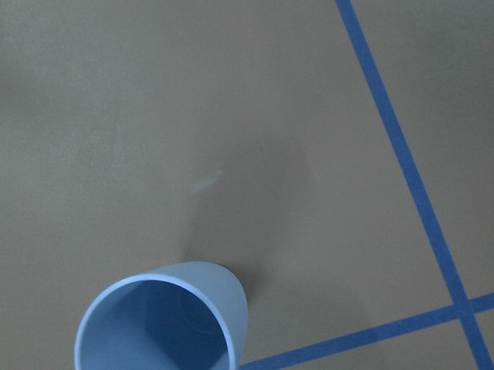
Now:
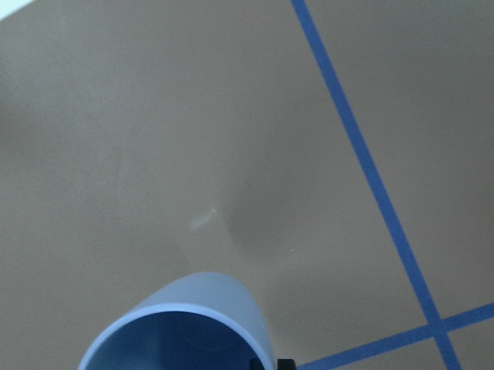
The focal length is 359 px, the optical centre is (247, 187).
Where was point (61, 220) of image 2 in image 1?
[49, 177]
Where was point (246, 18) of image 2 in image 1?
out of view
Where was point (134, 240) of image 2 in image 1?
[130, 202]
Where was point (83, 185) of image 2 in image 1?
[76, 140]
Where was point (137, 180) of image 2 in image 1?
[135, 136]
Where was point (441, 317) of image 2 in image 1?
[469, 297]
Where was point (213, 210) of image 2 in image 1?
[219, 172]
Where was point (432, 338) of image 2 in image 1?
[458, 320]
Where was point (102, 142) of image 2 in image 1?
[99, 93]
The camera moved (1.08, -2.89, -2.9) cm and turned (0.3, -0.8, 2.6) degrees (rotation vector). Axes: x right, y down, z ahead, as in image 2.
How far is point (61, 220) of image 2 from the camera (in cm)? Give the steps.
Match in image 1: (49, 177)
Lens distortion: small
With the camera's turn undone = (49, 177) rotated by (-0.3, 0.8, -2.6) degrees = (55, 188)
Disparity in y = 188 - 220 = -32 px
Pixels from centre = 188 - 187 = 1 px
Depth = (focal length · move down - pixels from centre · move ahead) / disparity = (359 · (-2.89) - 1 · (-2.9)) / (-32) = (-1037.51 - (-2.9)) / (-32) = -1034.61 / (-32) = 32.3 cm
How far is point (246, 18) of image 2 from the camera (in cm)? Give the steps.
Match in image 1: out of view, so can't triangulate
Depth by eye ≈ 30.1 cm
